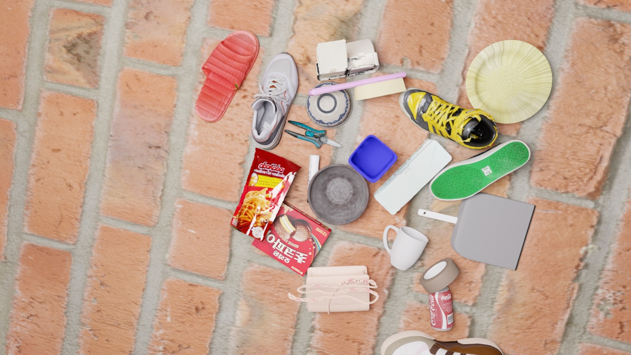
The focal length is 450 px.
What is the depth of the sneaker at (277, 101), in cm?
106.4
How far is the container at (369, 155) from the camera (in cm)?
105.2
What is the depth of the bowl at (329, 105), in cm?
108.1
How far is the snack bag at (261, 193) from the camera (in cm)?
111.1
